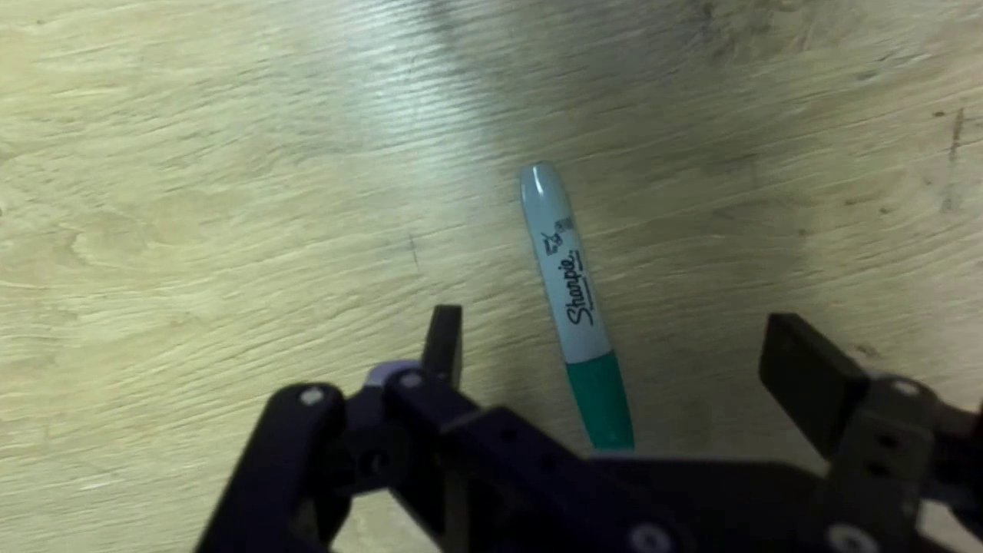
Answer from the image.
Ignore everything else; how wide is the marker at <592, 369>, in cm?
2.0 centimetres
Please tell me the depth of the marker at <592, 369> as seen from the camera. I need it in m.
0.246 metres
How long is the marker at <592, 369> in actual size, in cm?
13.1 centimetres
